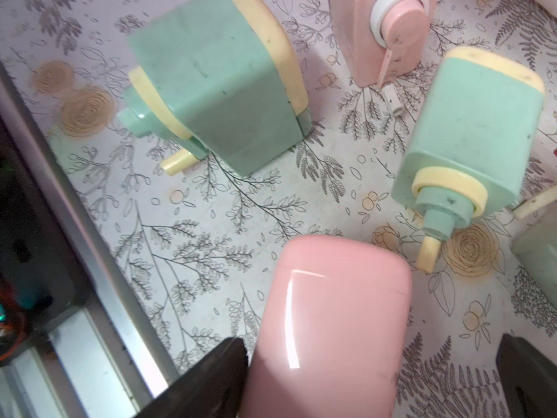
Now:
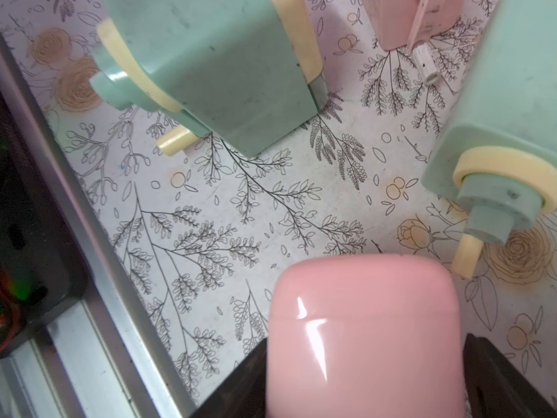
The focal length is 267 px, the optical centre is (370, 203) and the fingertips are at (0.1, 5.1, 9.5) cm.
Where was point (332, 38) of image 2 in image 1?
[314, 76]
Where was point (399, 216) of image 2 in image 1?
[373, 224]
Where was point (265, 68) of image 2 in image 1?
[263, 105]
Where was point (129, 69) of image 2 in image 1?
[154, 107]
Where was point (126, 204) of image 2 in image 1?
[127, 219]
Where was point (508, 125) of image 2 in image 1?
[446, 152]
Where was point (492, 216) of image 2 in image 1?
[438, 217]
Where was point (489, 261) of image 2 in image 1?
[447, 259]
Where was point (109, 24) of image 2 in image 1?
[140, 72]
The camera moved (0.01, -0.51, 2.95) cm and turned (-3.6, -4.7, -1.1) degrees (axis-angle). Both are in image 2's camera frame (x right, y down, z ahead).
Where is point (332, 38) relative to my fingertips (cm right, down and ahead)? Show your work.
Match in image 1: (314, 76)
Lens distortion: small, but non-square pixels can throw off triangulation
Depth by eye ≈ 18.2 cm
Right of the camera ≈ -2.6 cm
Down from the camera ≈ -10.5 cm
Offset = (right, down, depth) - fingertips = (-2.6, -10.5, 18.2) - (0.1, 5.1, 9.5) = (-2.7, -15.6, 8.7) cm
Would closing now pinch that exact spot? no
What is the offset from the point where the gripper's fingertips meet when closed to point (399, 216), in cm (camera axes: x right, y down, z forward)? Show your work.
Match in image 1: (373, 224)
Lens distortion: small
Corrected for the turn = (373, 224) rotated by (3.6, 4.7, 1.1) degrees = (395, 207)
Shift in y = 207 - 216 = -9 px, too small to triangulate
Depth by eye ≈ 15.4 cm
Right of the camera = (x - centre x) · depth / focal length = (399 - 370) · 15.4 / 267 = 1.7 cm
Down from the camera = (y - centre y) · depth / focal length = (216 - 203) · 15.4 / 267 = 0.7 cm
Offset = (right, down, depth) - fingertips = (1.7, 0.7, 15.4) - (0.1, 5.1, 9.5) = (1.6, -4.4, 5.9) cm
Would closing now pinch that exact spot? no
